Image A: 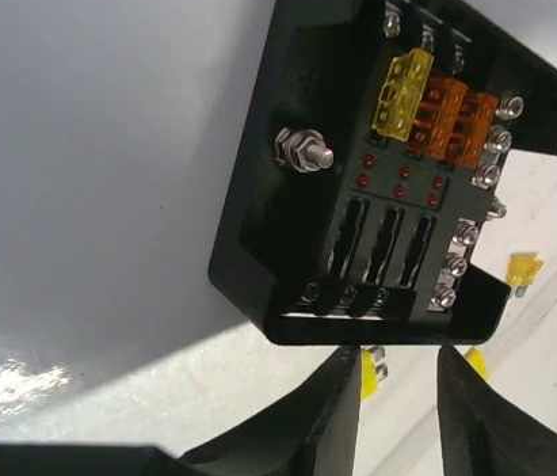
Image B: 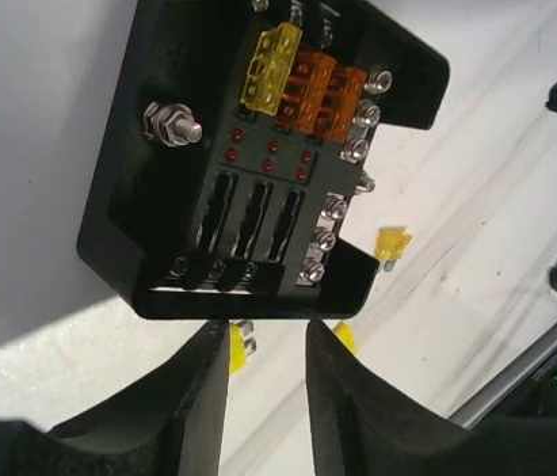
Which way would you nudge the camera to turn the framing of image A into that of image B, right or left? right
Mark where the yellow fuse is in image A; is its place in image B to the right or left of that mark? left
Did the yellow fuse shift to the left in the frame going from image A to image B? yes
